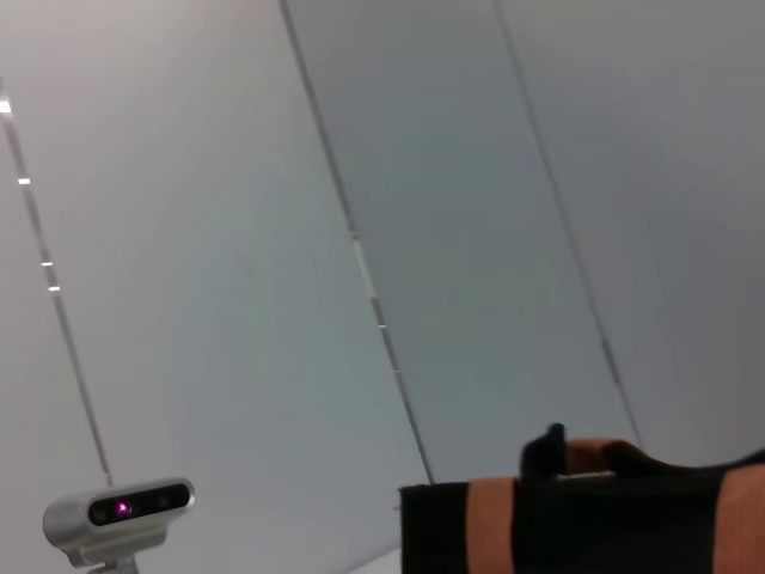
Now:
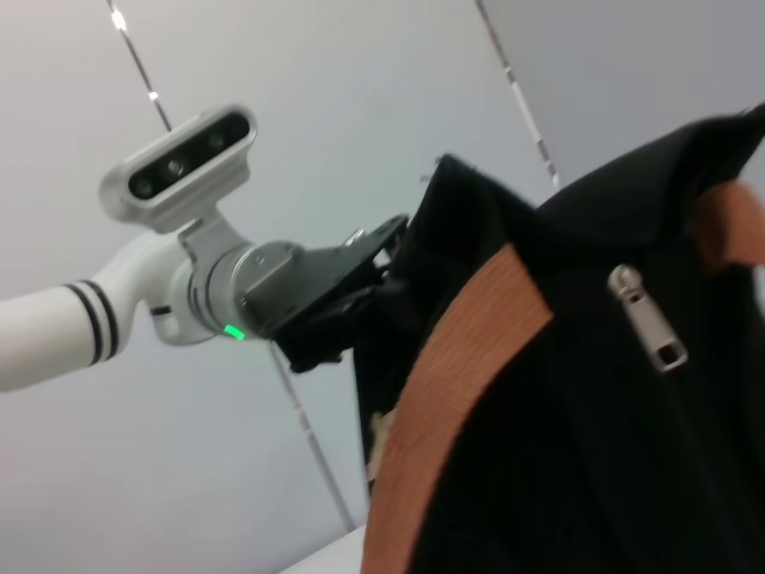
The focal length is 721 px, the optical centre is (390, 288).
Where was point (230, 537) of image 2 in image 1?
out of view
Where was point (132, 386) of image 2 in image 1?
out of view
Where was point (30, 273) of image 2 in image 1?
out of view
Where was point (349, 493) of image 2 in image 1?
out of view
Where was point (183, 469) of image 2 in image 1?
out of view
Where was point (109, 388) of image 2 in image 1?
out of view
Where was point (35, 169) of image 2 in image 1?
out of view
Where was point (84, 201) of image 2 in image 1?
out of view
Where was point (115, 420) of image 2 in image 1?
out of view
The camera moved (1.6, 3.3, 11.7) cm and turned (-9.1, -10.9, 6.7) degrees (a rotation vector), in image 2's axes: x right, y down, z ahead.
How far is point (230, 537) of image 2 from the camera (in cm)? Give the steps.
In image 1: out of view, so can't triangulate
Depth by eye ≈ 81.2 cm
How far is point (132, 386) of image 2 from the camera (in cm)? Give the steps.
In image 1: out of view, so can't triangulate
Depth by eye ≈ 78.2 cm
